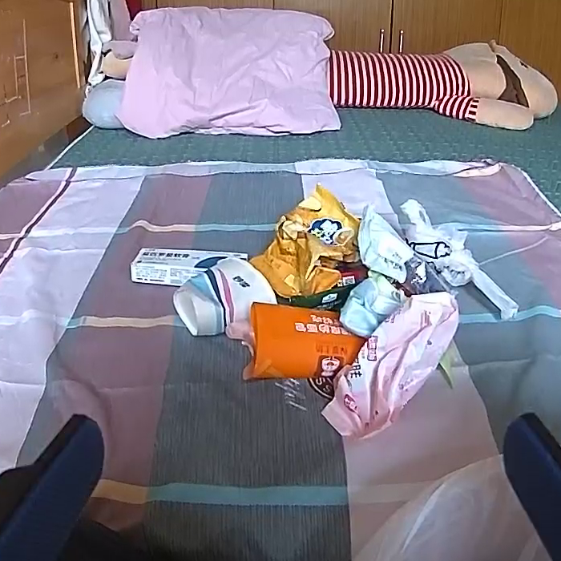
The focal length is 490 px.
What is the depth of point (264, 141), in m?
1.01
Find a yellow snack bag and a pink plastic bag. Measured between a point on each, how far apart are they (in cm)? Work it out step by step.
Yellow snack bag: pixel (314, 241), depth ≈ 50.4 cm
Pink plastic bag: pixel (399, 357), depth ≈ 39.4 cm
Gap across the image ≈ 12.3 cm
Depth gap = 50.4 − 39.4 = 11.0 cm
Total distance = √(gap across the image² + depth gap²) = √(12.3² + 11.0²) = 16.5 cm
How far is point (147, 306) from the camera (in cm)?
53.1
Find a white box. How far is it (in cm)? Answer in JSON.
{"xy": [154, 263], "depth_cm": 56.7}
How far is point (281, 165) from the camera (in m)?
0.89
